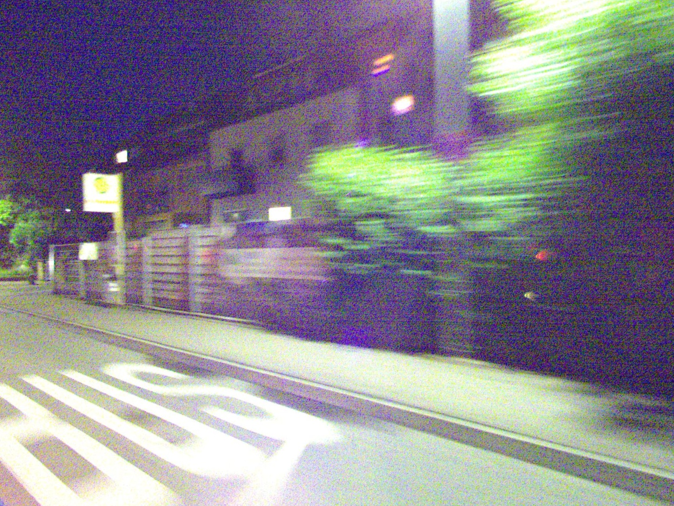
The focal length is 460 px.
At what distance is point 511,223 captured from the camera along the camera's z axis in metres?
5.44

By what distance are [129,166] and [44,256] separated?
338 inches

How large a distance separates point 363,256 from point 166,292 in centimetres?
606

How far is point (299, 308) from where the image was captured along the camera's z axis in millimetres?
7934

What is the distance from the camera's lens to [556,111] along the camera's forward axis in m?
4.73

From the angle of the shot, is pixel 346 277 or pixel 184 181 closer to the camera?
pixel 346 277

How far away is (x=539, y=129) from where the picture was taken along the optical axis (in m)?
5.72

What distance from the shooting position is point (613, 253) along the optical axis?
4.84m

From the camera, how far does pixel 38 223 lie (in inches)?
1105

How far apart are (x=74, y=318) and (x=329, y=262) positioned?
6321mm

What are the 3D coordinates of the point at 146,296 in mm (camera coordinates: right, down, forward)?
(-4732, 1035, 11316)

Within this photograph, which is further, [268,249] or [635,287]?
[268,249]

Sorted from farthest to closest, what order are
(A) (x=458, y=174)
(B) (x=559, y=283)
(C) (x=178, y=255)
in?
(C) (x=178, y=255), (A) (x=458, y=174), (B) (x=559, y=283)

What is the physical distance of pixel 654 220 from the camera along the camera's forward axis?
4.55m

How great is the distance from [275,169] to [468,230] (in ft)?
49.1

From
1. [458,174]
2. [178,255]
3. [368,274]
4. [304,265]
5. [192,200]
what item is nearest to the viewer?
[458,174]

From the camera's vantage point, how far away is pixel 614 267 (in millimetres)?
4850

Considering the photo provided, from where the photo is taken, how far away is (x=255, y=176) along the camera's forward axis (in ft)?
67.9

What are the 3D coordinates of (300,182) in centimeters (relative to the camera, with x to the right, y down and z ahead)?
(-150, -281, 1882)

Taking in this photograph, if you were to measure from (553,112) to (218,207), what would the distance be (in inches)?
768

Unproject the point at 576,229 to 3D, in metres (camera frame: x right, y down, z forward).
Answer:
(2.58, -0.25, 5.01)

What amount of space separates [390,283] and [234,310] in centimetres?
385

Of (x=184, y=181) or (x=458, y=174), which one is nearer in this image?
(x=458, y=174)
